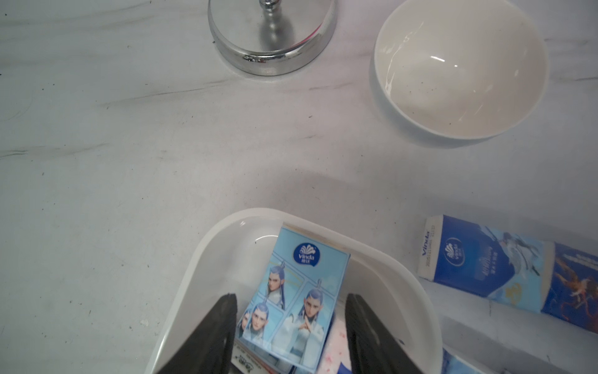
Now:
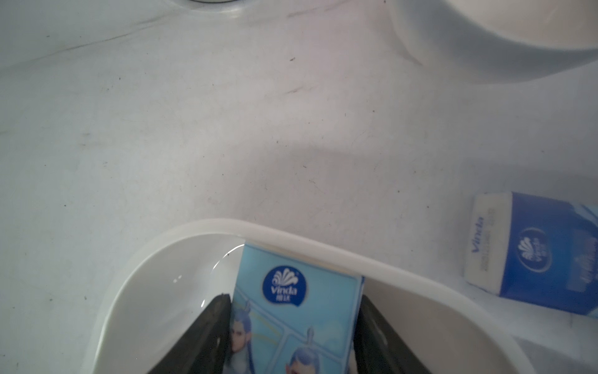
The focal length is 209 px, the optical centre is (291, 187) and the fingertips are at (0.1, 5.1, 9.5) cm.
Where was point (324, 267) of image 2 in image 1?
[331, 246]
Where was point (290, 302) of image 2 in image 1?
[309, 264]
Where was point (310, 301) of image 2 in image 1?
[321, 264]
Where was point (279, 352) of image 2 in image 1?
[300, 291]
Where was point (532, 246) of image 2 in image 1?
[453, 249]
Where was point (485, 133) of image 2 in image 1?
[434, 177]
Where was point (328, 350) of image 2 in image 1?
[328, 291]
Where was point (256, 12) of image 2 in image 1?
[288, 84]
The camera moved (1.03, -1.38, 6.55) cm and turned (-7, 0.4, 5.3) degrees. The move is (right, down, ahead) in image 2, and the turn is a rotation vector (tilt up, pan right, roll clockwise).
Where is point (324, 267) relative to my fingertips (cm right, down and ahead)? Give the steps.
Same point in image 1: (331, 246)
Lens distortion: small
Corrected for the turn = (331, 246) rotated by (7, -0.4, -5.3) degrees = (332, 215)
Parallax in y = 215 − 267 = -52 px
Pixels from centre = 215 − 187 = 28 px
Depth = (focal length × move down − pixels from centre × move ahead) ÷ parallax = (209 × (-1.38) − 28 × 6.55) ÷ (-52) = (-288.42 − 183.4) ÷ (-52) = -471.82 ÷ (-52) = 9.1 cm
Right of the camera ≈ 1.4 cm
Down from the camera ≈ 3.2 cm
From the fingertips = (right, down, depth) − fingertips = (1.4, 3.2, 9.1) − (0.1, 5.1, 9.5) = (1.3, -1.9, -0.4) cm
Between the fingers? no
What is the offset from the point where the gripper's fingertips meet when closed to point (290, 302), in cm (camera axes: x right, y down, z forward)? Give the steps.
Same point in image 1: (309, 264)
Lens distortion: small
Corrected for the turn = (309, 264) rotated by (7, -0.4, -5.3) degrees = (313, 234)
Parallax in y = 234 − 302 = -68 px
Pixels from centre = 234 − 187 = 47 px
Depth = (focal length × move down − pixels from centre × move ahead) ÷ parallax = (209 × (-1.38) − 47 × 6.55) ÷ (-68) = (-288.42 − 307.85) ÷ (-68) = -596.27 ÷ (-68) = 8.8 cm
Right of the camera ≈ -0.1 cm
Down from the camera ≈ 4.5 cm
From the fingertips = (right, down, depth) − fingertips = (-0.1, 4.5, 8.8) − (0.1, 5.1, 9.5) = (-0.2, -0.6, -0.7) cm
Between the fingers? yes
